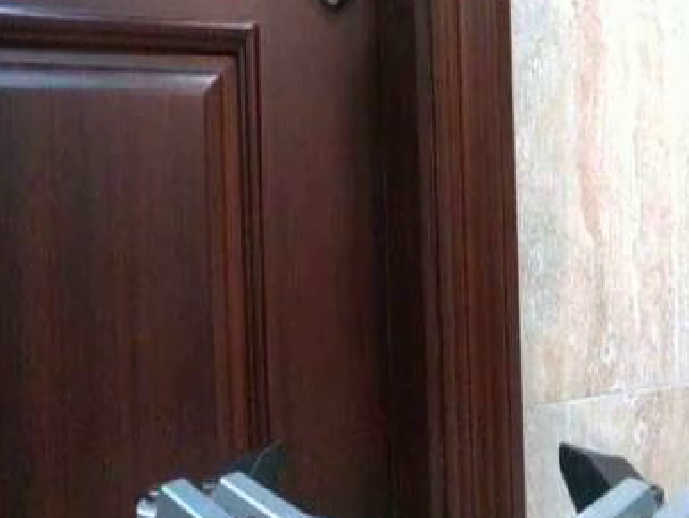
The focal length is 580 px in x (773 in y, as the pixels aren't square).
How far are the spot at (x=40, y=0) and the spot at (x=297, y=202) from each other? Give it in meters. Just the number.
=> 0.242
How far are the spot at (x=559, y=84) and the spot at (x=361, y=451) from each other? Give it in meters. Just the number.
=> 0.310
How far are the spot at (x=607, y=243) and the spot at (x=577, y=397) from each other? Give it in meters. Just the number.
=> 0.108
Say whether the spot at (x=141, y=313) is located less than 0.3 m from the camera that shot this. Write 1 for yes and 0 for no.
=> 0
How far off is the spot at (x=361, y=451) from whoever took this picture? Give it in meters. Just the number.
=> 0.555
